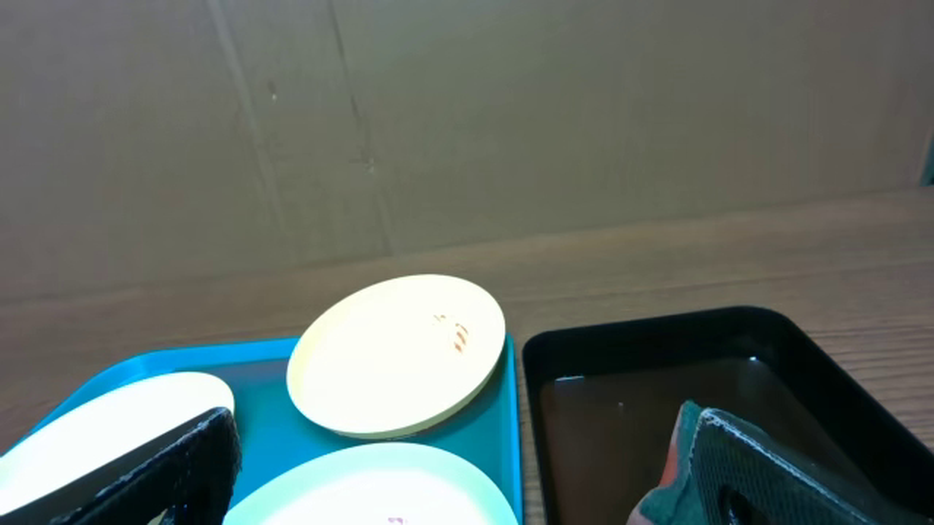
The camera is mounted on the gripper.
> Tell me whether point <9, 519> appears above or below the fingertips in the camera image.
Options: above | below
below
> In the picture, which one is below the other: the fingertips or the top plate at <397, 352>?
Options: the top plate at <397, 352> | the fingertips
the fingertips
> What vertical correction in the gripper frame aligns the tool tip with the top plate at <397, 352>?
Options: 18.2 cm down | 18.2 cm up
18.2 cm down
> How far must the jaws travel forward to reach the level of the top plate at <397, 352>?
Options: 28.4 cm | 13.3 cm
28.4 cm
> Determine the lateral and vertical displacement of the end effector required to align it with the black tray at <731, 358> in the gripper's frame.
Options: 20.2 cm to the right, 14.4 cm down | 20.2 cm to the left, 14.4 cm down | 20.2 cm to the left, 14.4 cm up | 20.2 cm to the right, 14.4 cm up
20.2 cm to the right, 14.4 cm down
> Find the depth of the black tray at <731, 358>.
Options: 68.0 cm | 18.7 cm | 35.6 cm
35.6 cm
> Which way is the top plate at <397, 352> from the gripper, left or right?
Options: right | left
left
